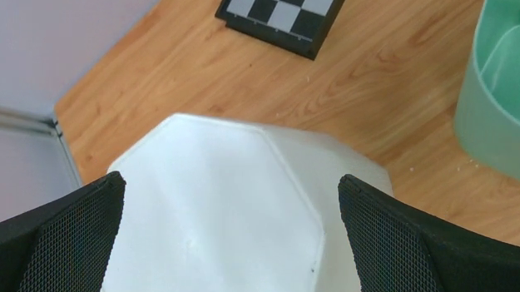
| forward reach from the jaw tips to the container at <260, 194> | 0.6 inches |
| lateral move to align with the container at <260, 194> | 0.6 inches to the right |
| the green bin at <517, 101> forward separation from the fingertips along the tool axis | 7.8 inches |
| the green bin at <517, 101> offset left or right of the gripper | 12.1 inches to the right |
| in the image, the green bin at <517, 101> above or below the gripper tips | above |
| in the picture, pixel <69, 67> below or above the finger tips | above |
